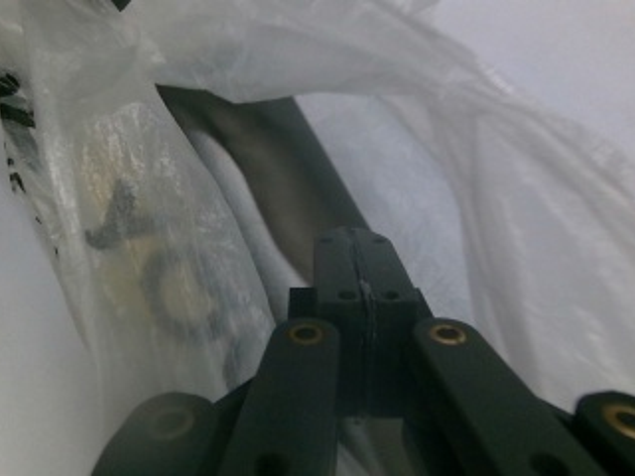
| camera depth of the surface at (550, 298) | 19.5 cm |
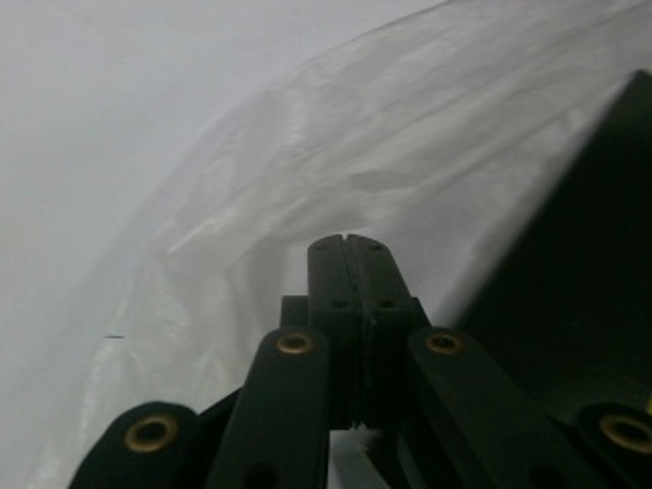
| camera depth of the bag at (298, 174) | 18.7 cm |
